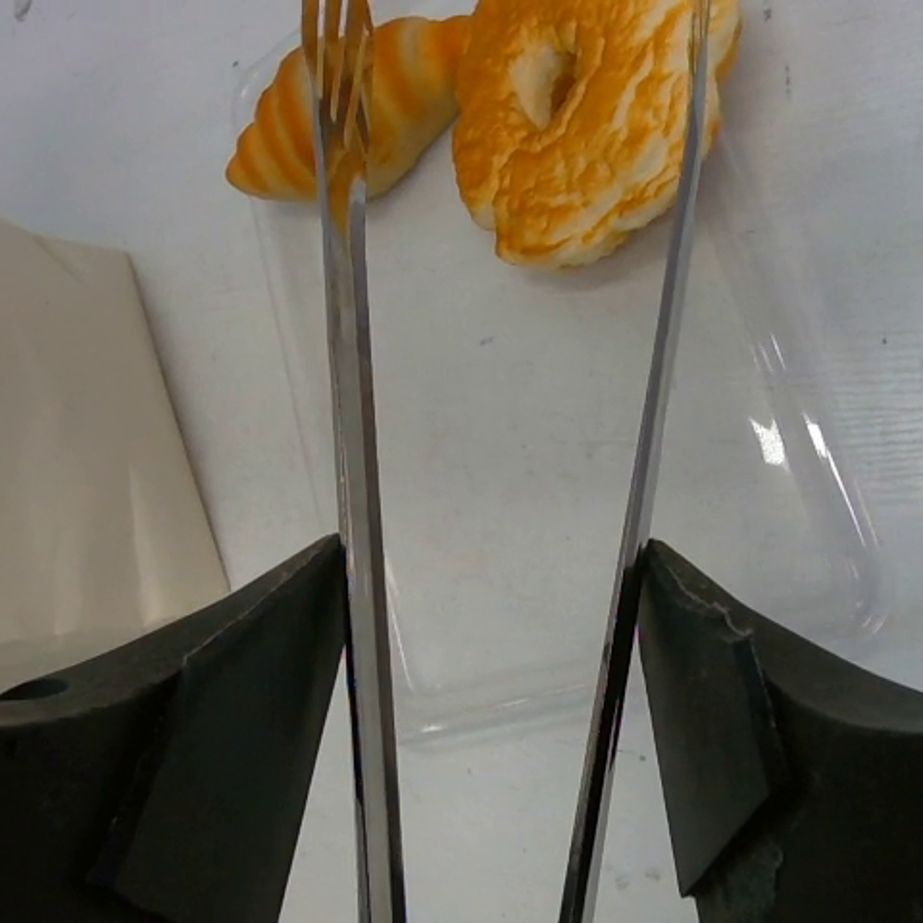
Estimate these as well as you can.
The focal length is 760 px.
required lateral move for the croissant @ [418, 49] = Left
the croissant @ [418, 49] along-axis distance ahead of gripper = 11.3in
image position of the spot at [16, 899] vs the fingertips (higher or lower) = Lower
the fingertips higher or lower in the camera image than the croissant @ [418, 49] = Lower
